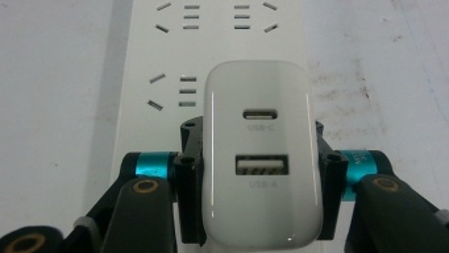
(1) Length of the white USB charger @ 261,152, in centimeters?
Solution: 6.0
